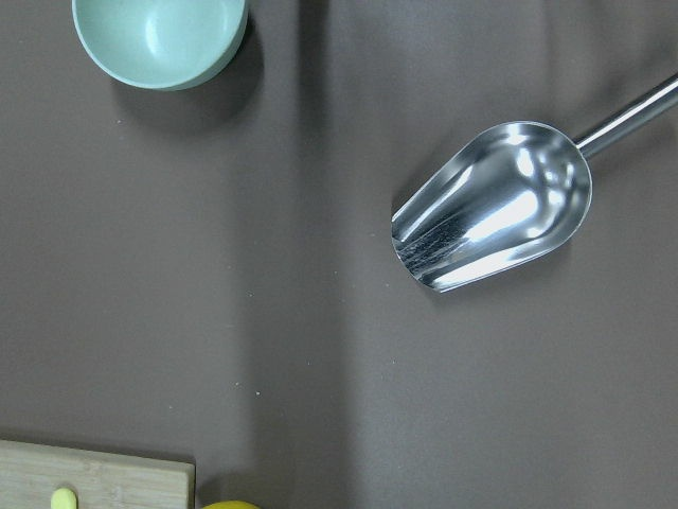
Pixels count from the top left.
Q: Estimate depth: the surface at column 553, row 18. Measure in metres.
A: About 0.378 m from the camera.
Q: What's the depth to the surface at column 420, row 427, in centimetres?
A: It's 40.1 cm away.
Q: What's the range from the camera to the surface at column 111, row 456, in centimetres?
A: 42.5 cm, roughly.
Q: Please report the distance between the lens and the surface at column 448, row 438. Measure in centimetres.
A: The depth is 39.8 cm.
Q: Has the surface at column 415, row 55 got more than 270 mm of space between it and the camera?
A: Yep.
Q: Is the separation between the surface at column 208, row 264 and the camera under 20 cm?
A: Nope.
